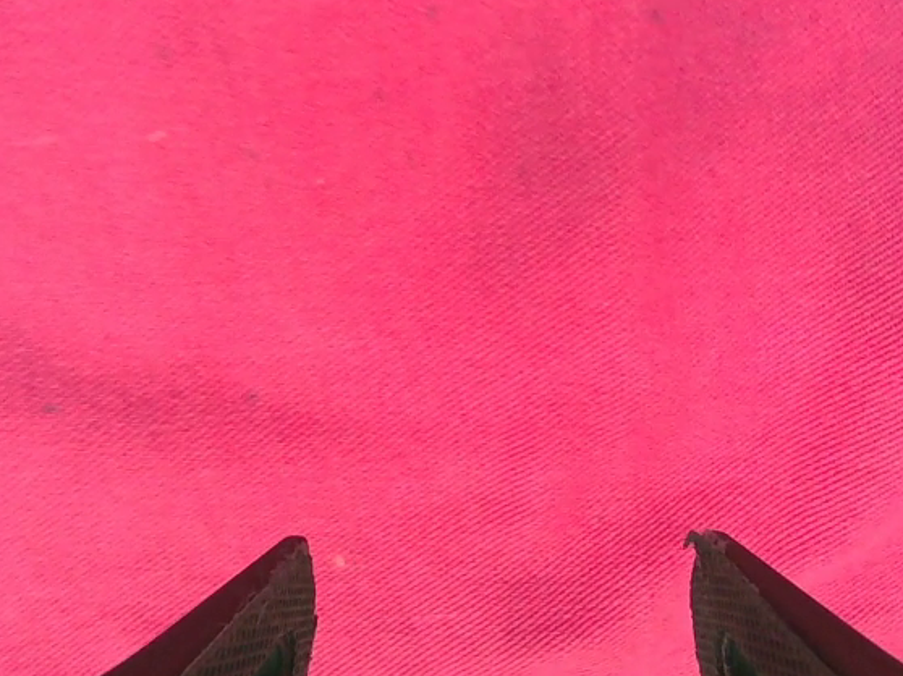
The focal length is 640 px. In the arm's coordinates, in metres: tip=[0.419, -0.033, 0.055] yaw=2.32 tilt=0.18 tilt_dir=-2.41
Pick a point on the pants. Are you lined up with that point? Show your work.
Pants: pixel (486, 238)
Going straight down, the gripper lands at: (501, 437)
Offset right in the image ≈ -0.003 m
Offset up in the image ≈ 0.044 m
Image right, in the arm's axes = (cos(yaw), sin(yaw)) = (cos(2.32), sin(2.32)) = (-0.681, 0.732)
Image up, in the arm's axes = (-sin(yaw), cos(yaw)) = (-0.732, -0.681)
Move = offset right · image right + offset up · image up = -0.003 · (-0.681, 0.732) + 0.044 · (-0.732, -0.681) = (-0.030, -0.032) m
New position = tip + move = (0.419, -0.033) + (-0.030, -0.032) = (0.389, -0.065) m
Distance to move = √((-0.030)² + (-0.032)²) = 0.044 m
Lined up (within 0.02 m)? 0.044 ≥ 0.02, so no
